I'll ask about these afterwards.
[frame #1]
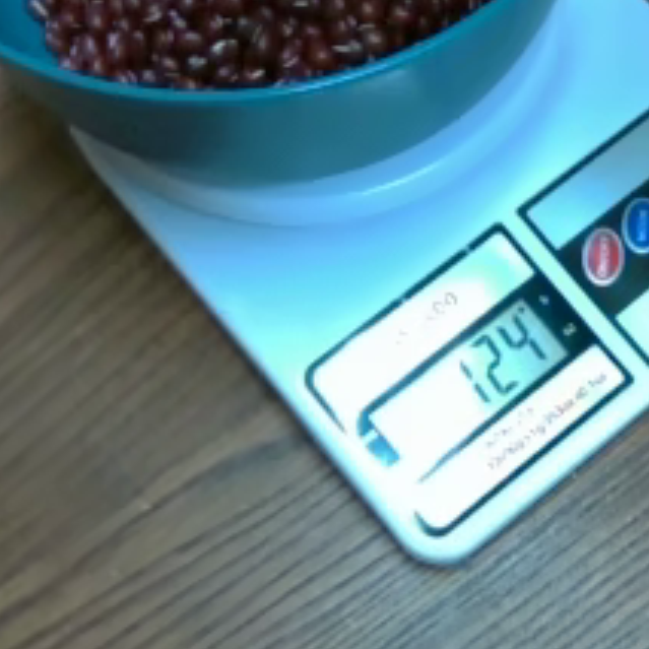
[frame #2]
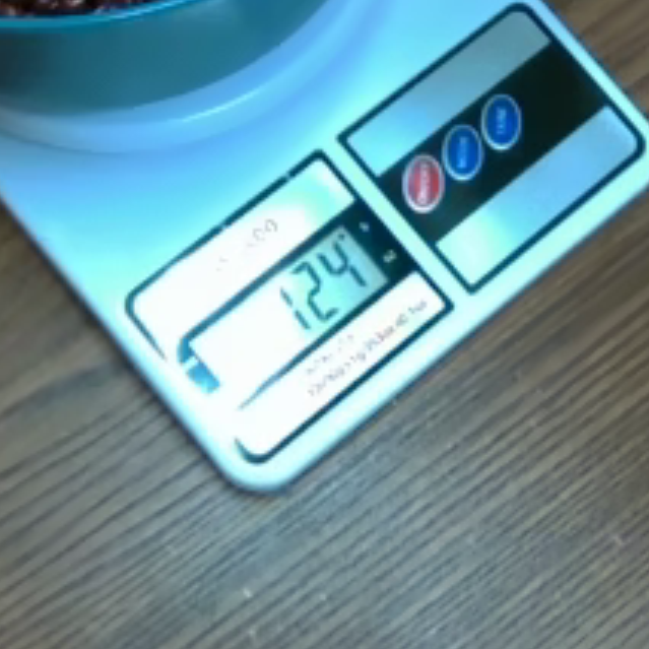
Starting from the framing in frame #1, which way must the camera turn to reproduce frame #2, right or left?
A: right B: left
A
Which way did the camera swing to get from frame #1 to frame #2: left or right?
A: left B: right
B
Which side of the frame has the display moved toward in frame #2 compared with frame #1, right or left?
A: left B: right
A
